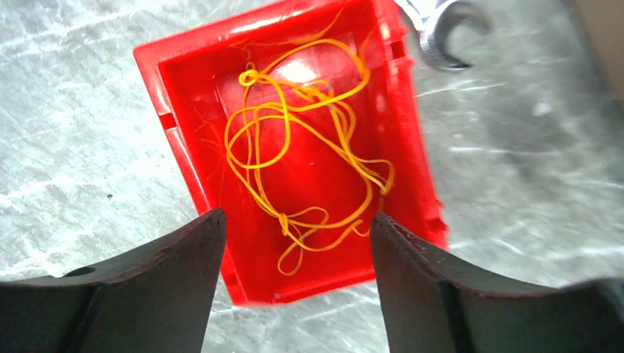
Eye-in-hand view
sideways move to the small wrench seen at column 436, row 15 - Right by 8.7 cm
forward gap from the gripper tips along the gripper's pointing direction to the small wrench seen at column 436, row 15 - 13.3 cm
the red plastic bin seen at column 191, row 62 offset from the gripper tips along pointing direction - 5.8 cm
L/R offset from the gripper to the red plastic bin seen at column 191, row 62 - Left by 5.2 cm
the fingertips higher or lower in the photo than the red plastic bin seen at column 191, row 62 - Lower
